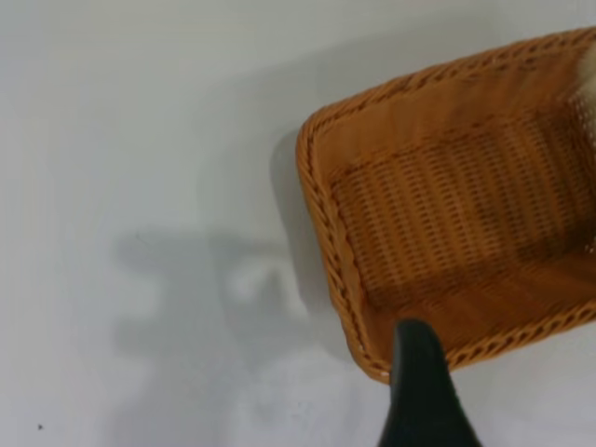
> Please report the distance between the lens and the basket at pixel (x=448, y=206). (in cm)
~48.4 cm
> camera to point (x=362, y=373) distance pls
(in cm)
~47.8 cm
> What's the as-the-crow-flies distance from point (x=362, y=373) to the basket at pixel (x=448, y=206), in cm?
~15.9 cm
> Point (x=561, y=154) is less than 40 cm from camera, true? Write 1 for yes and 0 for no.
0
